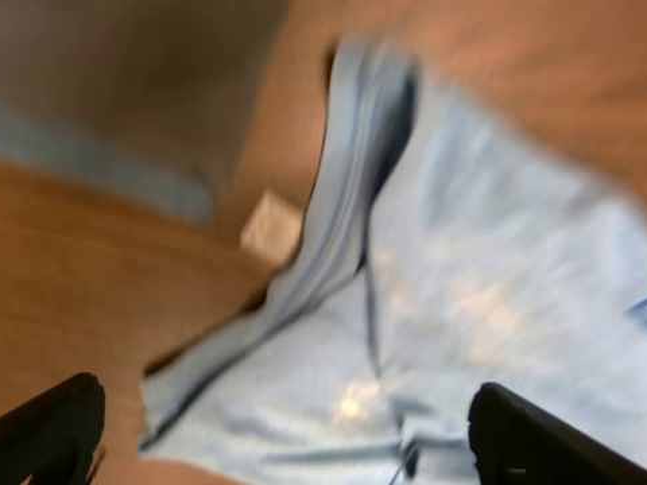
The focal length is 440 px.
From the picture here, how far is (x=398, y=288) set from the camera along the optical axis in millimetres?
223

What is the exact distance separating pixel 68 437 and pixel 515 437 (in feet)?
0.268

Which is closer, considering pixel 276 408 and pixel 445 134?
pixel 445 134

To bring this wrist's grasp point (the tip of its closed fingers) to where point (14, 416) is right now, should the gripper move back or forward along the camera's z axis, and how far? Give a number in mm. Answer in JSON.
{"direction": "back", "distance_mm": 28}

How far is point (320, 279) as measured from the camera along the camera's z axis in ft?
0.710

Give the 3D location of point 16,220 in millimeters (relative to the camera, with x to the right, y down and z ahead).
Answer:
(-143, -10, 192)

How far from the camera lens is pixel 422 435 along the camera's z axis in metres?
0.235

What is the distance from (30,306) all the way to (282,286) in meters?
0.125

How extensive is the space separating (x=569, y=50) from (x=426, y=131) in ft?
0.232

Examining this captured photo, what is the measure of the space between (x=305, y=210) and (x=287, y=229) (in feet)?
0.040

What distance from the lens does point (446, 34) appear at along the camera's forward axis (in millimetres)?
192

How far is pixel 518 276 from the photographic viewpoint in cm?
22.8

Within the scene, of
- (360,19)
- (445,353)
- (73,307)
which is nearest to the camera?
(360,19)

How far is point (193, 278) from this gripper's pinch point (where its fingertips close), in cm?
12.9

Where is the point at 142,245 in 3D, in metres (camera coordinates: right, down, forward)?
(-0.087, 0.002, 0.203)

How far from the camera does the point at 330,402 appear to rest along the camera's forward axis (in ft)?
0.743

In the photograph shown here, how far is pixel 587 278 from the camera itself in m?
0.233

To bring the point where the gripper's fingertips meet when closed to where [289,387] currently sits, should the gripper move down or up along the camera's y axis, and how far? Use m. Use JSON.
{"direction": "down", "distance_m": 0.040}

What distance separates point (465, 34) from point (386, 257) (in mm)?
105

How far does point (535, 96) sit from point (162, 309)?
7.95 inches

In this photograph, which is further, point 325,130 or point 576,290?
point 576,290

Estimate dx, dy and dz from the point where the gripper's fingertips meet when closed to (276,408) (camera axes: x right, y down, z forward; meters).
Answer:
(-0.016, 0.052, 0.130)

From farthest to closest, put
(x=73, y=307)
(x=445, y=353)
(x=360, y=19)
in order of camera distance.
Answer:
(x=445, y=353) → (x=73, y=307) → (x=360, y=19)

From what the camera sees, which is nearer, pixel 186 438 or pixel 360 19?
pixel 360 19

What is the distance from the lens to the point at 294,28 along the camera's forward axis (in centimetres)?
18.4

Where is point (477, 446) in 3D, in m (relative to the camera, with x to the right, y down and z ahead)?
(0.033, 0.043, 0.095)

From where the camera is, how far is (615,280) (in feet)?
0.771
